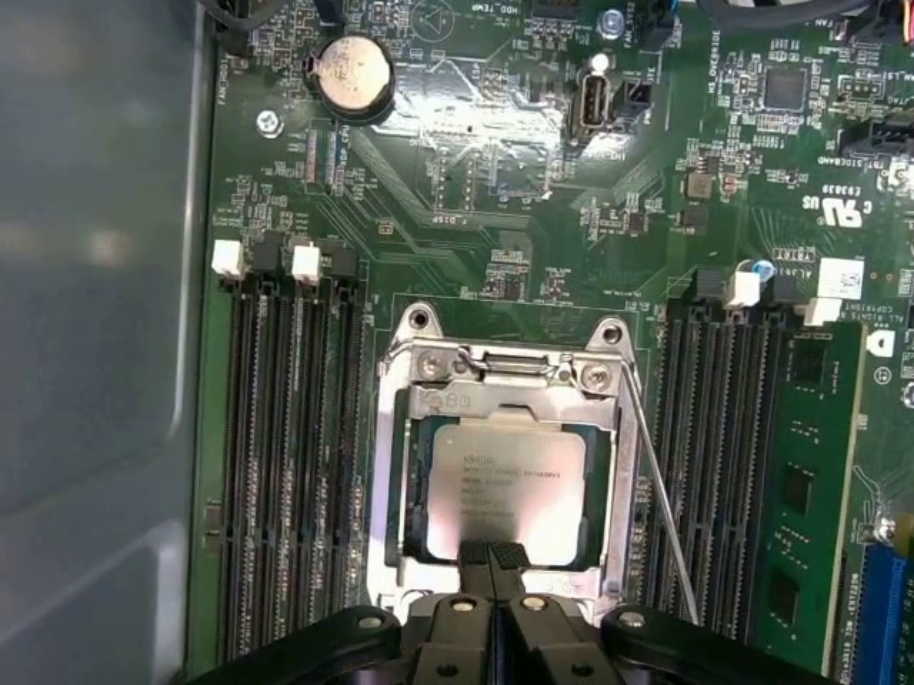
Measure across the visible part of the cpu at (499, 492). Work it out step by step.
Physical size ~ 4.4 cm
Edge pixels: (428, 487), (583, 498)
Apparent size = sqrt((583 - 428)**2 + (498 - 487)**2) = 155 px
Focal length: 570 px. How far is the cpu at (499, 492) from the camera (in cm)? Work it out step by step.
Distance from the camera = focal length * physical size / apparent size = 570 * 4.4 / 155 = 16.2 cm
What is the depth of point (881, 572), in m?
0.166
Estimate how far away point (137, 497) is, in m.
0.142
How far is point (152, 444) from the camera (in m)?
0.148
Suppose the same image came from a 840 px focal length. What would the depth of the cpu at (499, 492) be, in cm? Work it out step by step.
Distance from the camera = focal length * physical size / apparent size = 840 * 4.4 / 155 = 23.8 cm
